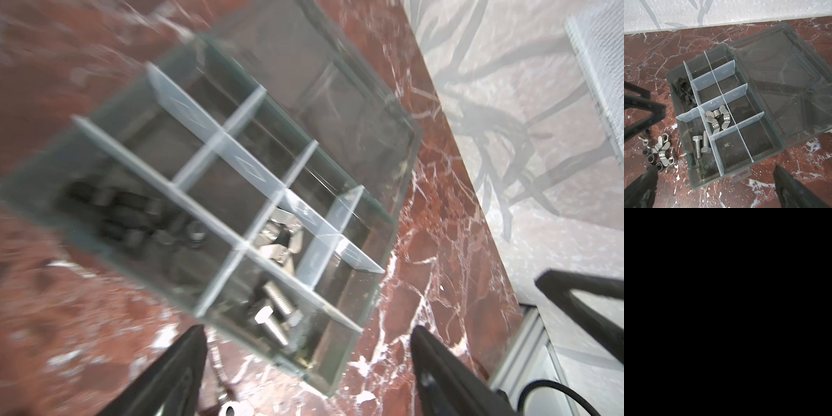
> need to line the fingers up with the containers located at (755, 138), which way, left or right? Answer in a sentence.
Pretty sure it's right.
> Advance the TCP 7.3 cm along its approach direction: would it remain short of the containers located at (755, 138)? (yes/no)
Yes
